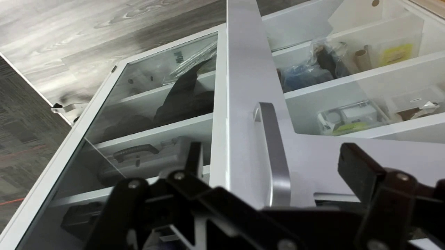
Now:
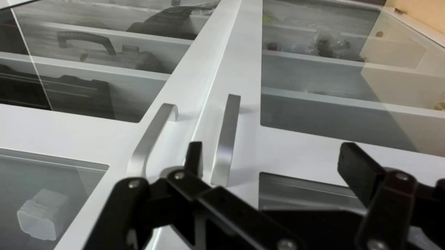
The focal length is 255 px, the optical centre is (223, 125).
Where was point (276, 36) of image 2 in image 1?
[276, 63]
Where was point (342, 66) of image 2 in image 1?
[343, 85]
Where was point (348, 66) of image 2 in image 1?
[348, 83]
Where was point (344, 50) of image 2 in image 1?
[342, 50]
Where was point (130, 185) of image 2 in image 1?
on the gripper
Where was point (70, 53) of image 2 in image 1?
[128, 163]
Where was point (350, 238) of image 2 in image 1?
on the gripper
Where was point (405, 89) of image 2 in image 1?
[410, 80]
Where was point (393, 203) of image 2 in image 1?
on the gripper
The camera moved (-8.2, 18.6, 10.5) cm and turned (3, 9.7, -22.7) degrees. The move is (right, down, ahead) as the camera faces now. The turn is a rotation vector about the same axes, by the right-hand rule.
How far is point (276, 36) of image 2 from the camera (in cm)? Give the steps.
Match in image 1: (276, 63)
Lens distortion: small
Without the rotation = (276, 63) rotated by (-3, -9.7, 22.7) degrees = (249, 94)
Parallax in y = 94 - 36 = 58 px
Pixels from centre = 94 - 125 = -31 px
Depth = (focal length * move down - pixels from centre * move ahead) / parallax = (255 * 18.6 - (-31) * 10.5) / 58 = (4743 - (-325.5)) / 58 = 5068.5 / 58 = 87.4 cm
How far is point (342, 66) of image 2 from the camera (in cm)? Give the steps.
Match in image 1: (343, 85)
Lens distortion: small
Without the rotation = (343, 85) rotated by (-3, -9.7, 22.7) degrees = (298, 138)
Parallax in y = 138 - 66 = 72 px
Pixels from centre = 138 - 125 = 13 px
Depth = (focal length * move down - pixels from centre * move ahead) / parallax = (255 * 18.6 - 13 * 10.5) / 72 = (4743 - 136.5) / 72 = 4606.5 / 72 = 64.0 cm
